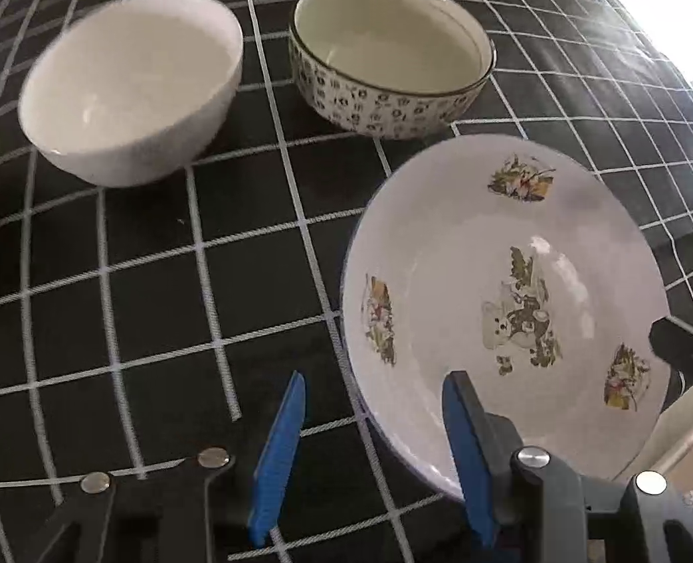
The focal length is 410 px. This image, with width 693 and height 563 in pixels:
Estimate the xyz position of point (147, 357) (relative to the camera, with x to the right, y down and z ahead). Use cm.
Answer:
(-9.1, 3.5, 16.7)

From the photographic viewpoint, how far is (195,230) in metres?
0.19

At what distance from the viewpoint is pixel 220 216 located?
0.631 ft

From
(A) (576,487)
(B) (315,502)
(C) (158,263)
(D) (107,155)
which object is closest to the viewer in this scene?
(A) (576,487)

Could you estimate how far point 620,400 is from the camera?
171mm

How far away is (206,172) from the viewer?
199mm

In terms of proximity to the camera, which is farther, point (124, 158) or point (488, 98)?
point (488, 98)

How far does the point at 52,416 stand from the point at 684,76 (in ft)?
2.23

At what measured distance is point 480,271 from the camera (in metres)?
0.19

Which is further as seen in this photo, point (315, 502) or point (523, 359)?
point (523, 359)

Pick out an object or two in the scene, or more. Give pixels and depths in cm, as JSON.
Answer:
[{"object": "plain white bowl", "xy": [133, 87], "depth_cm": 18.4}]

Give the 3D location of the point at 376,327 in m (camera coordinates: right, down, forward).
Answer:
(0.012, 0.019, 0.164)

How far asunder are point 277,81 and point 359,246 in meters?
0.13

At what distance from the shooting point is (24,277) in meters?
0.17

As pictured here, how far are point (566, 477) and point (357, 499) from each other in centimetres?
11.8

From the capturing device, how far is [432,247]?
7.48 inches

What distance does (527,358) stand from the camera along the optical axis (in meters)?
0.18

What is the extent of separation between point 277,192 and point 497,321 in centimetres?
12.7
